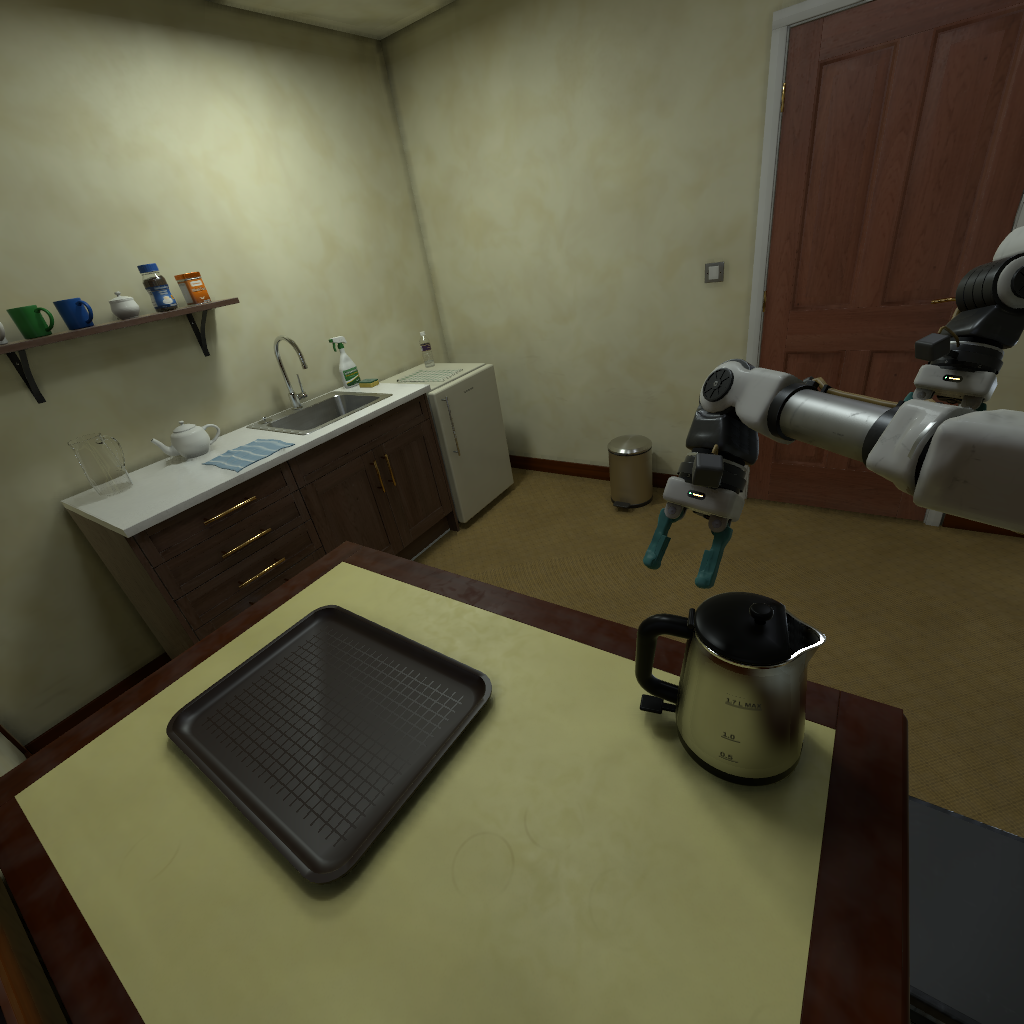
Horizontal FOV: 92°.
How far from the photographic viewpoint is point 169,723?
2.584ft

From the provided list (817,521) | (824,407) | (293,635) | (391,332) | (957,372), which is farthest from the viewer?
(391,332)

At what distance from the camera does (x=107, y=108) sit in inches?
70.76

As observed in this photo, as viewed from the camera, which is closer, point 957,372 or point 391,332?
point 957,372

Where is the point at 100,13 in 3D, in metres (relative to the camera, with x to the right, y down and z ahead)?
(-1.460, -1.768, 1.742)

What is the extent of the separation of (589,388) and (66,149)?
245.3 centimetres

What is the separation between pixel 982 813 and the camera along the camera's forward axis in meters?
1.297

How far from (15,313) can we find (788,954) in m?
2.430

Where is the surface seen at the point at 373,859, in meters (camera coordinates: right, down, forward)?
(-0.164, 0.411, 0.581)

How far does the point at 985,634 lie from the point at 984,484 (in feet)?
6.817

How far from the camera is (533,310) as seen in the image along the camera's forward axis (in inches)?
115.60

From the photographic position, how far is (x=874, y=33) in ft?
5.597

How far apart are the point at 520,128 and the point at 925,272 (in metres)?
1.949

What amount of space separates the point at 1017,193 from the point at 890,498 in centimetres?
124.7

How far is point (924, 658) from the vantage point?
1.724 meters

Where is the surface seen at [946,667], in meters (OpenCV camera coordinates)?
(1.487, 0.532, 1.681)

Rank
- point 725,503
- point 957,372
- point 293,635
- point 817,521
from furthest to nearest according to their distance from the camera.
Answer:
1. point 817,521
2. point 293,635
3. point 957,372
4. point 725,503

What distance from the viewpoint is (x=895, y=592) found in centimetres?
200.8

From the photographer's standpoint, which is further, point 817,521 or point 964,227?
point 817,521

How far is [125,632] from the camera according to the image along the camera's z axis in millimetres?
2115

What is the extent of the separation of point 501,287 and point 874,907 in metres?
3.079

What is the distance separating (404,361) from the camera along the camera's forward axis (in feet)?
10.338

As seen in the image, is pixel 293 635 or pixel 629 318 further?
pixel 629 318
